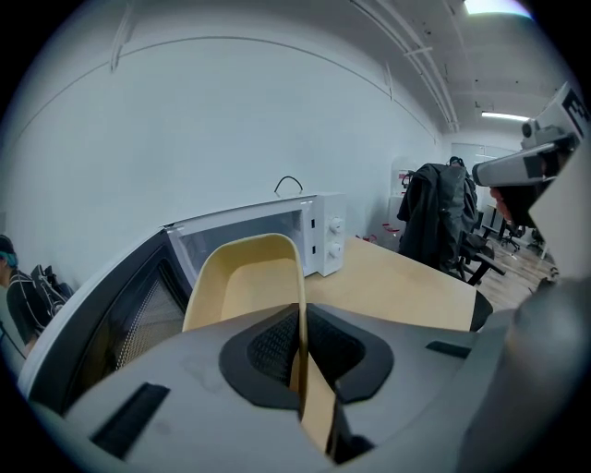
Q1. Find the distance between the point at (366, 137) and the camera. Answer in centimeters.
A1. It's 102.6 cm away.

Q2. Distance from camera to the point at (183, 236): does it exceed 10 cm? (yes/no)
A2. Yes.

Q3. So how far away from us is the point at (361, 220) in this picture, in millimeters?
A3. 1286 mm or so.

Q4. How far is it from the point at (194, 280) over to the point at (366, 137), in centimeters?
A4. Around 151.2 cm.

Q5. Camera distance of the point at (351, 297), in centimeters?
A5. The point at (351, 297) sits about 31.8 cm away.

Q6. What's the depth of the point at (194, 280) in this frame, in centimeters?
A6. Around 24.3 cm.

